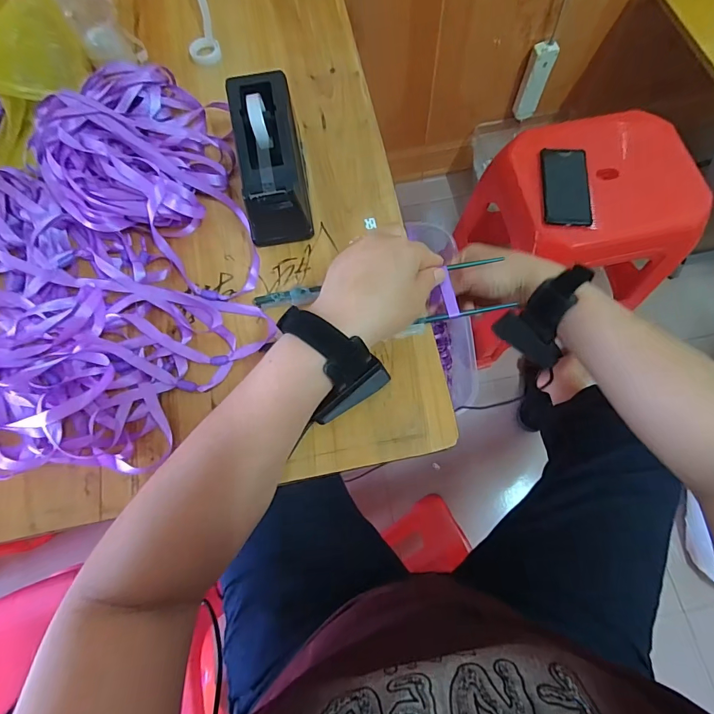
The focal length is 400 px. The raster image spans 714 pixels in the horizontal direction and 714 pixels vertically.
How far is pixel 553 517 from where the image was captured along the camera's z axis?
492mm

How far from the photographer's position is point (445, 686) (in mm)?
239

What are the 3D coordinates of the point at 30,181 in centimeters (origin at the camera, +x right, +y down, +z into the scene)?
(-32.0, -17.3, 40.4)

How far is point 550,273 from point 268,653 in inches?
18.73

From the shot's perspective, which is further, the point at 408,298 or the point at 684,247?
the point at 684,247

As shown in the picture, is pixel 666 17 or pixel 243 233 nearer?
pixel 243 233

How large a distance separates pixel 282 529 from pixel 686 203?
2.732 ft

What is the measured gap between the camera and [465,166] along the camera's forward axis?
122.8 centimetres

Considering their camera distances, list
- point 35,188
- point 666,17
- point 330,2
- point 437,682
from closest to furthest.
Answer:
point 437,682
point 35,188
point 330,2
point 666,17

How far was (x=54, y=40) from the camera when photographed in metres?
0.418

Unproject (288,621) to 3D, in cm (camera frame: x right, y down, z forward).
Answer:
(-7.1, 28.1, 43.8)

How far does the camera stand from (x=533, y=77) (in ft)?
3.191

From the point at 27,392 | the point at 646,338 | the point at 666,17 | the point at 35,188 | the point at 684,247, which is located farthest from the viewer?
the point at 666,17

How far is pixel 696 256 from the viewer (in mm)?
1143

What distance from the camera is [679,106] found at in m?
0.930

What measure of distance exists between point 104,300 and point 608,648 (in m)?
0.584

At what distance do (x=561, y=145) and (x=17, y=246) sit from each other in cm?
79.3

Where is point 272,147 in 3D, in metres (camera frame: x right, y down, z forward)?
(-0.077, -0.192, 0.367)

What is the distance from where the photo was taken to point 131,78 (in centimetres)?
42.4

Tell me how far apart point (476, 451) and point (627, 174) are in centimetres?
69.9

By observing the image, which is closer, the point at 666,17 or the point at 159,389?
the point at 159,389

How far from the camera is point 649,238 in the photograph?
2.319 feet

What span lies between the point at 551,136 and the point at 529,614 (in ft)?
2.423
